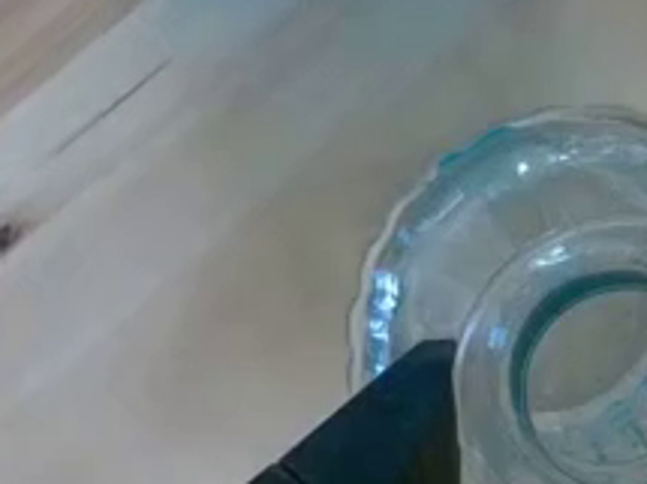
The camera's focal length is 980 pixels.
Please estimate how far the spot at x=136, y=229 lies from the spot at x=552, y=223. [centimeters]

10.8 centimeters

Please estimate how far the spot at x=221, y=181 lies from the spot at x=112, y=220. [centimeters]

2.2 centimeters

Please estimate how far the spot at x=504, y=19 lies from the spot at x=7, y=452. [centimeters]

13.0 centimeters

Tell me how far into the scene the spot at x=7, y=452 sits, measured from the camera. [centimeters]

20.9 centimeters

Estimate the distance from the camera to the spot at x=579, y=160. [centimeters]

11.6 centimeters

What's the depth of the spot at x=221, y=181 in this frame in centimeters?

20.0 centimeters

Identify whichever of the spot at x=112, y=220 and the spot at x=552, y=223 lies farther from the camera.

the spot at x=112, y=220

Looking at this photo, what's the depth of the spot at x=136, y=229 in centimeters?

20.3 centimeters

